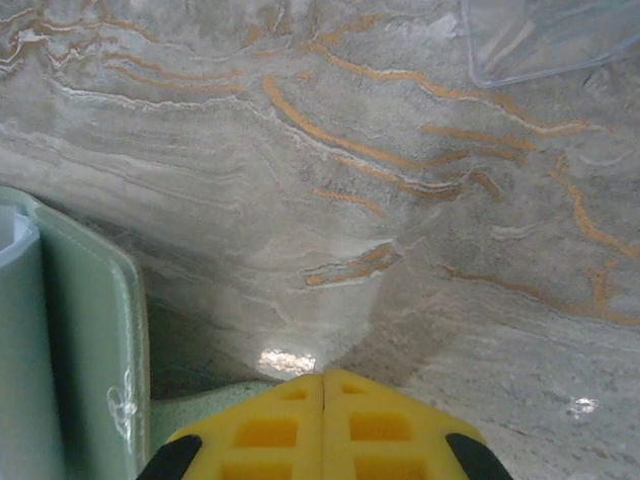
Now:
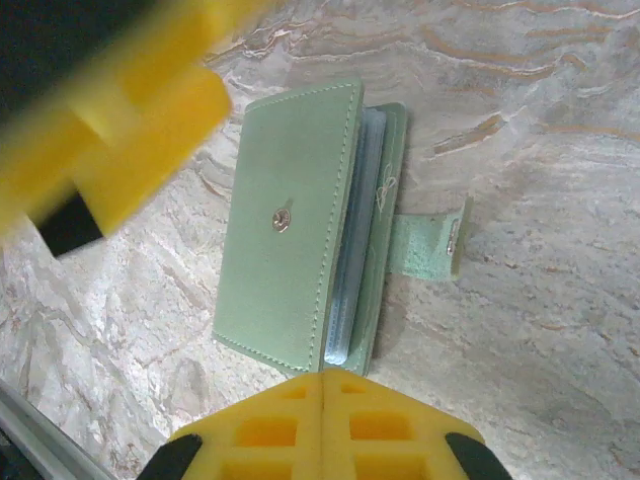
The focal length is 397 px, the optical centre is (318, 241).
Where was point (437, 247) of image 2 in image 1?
hidden
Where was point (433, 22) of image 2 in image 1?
[284, 76]
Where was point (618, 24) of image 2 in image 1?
[541, 141]
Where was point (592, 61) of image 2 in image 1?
[509, 189]
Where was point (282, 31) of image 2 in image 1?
[31, 34]
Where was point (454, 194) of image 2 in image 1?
[337, 344]
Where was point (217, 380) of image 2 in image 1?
out of view
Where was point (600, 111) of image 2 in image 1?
[518, 262]
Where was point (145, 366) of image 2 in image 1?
out of view
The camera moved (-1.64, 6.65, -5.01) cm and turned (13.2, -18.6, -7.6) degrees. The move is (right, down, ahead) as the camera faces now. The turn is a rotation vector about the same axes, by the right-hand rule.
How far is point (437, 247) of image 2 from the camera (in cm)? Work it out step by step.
Same point in image 1: hidden, so can't triangulate
Estimated depth: about 13.7 cm
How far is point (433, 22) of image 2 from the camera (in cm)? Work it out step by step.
Same point in image 1: (284, 76)
Lens distortion: small
With the camera's turn undone = (284, 76) rotated by (-13.2, 18.6, 7.6) degrees = (429, 178)
Disparity in y = 178 - 22 = 156 px
Pixels from centre = 178 - 241 = -63 px
Depth = (focal length * move down - pixels from centre * move ahead) / disparity = (397 * 6.65 - (-63) * (-5.01)) / 156 = (2640.05 - 315.63) / 156 = 2324.42 / 156 = 14.9 cm
